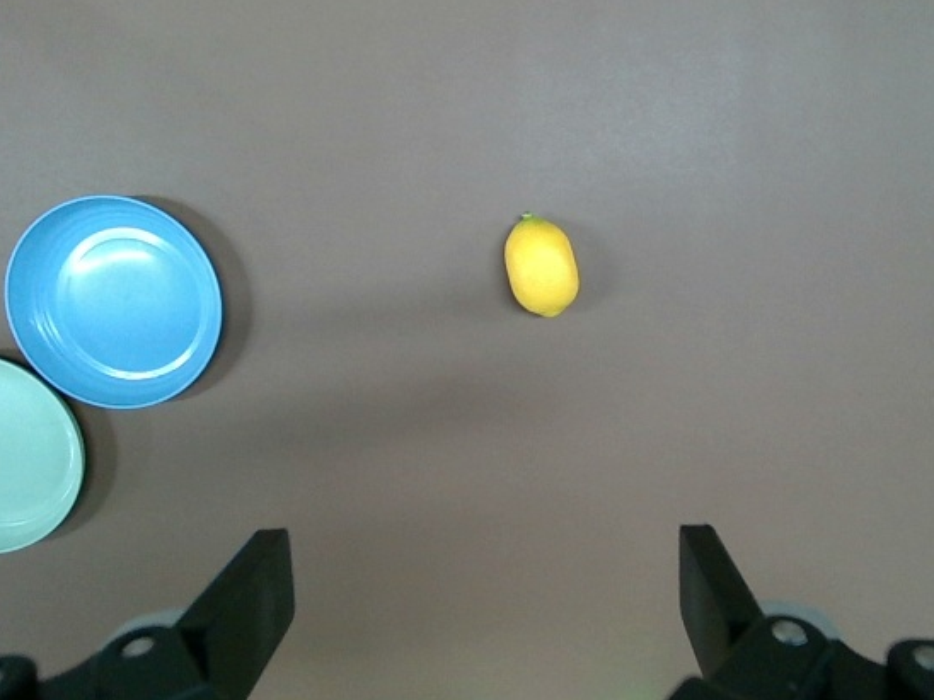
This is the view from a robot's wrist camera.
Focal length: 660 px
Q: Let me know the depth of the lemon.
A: around 55.6 cm
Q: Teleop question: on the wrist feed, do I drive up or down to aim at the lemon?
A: up
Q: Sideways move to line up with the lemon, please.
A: 2.2 cm to the right
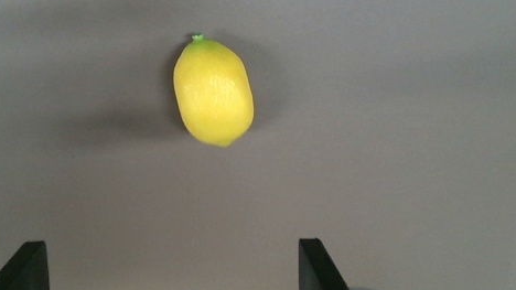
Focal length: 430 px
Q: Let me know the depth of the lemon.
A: around 32.0 cm
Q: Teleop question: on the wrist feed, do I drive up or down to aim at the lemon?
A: up
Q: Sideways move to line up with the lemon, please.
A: 1.9 cm to the right
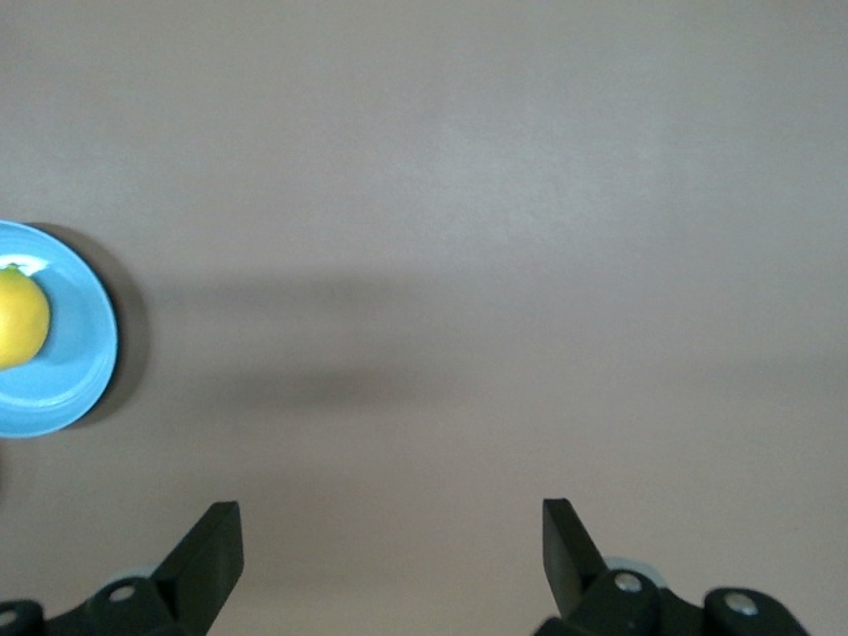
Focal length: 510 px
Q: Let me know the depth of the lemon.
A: around 43.1 cm
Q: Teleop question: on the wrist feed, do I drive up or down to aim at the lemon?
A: up
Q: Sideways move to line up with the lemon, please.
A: 32.9 cm to the left
